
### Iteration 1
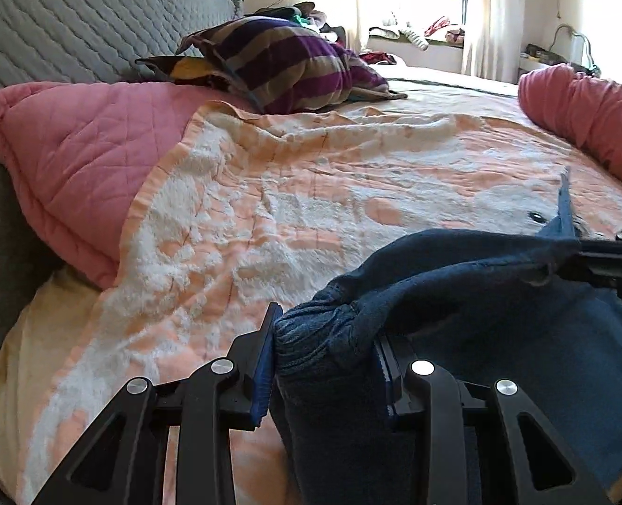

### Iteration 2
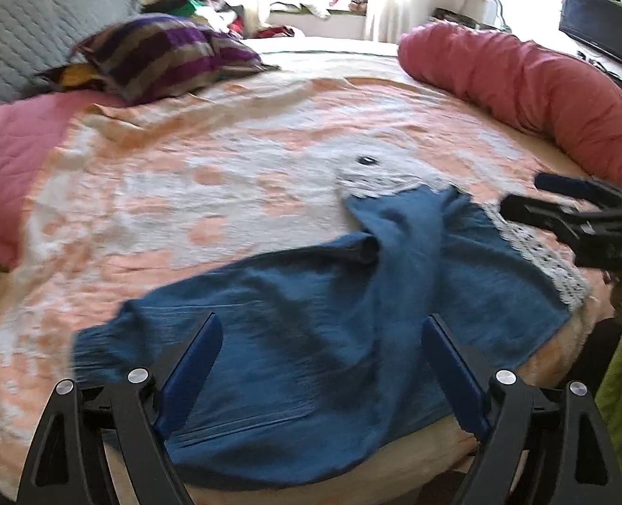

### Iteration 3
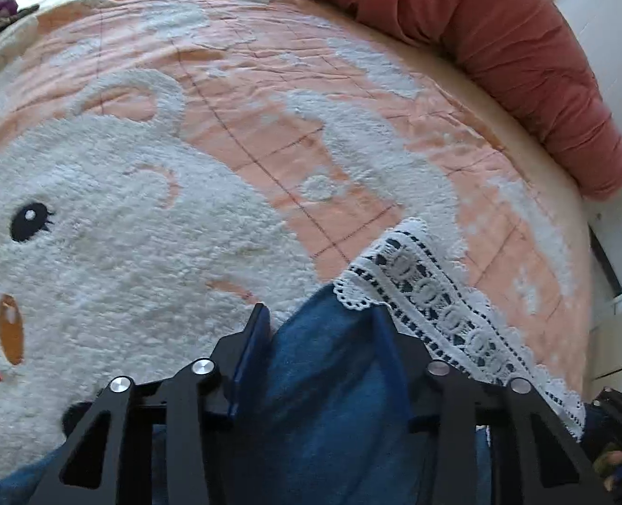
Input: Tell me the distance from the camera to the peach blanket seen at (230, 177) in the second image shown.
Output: 39.4cm
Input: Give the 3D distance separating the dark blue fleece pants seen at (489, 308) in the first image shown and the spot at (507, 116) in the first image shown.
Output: 98.9cm
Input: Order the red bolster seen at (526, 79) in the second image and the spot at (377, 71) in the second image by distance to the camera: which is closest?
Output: the red bolster seen at (526, 79) in the second image
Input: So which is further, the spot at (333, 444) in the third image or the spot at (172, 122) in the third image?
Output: the spot at (172, 122) in the third image
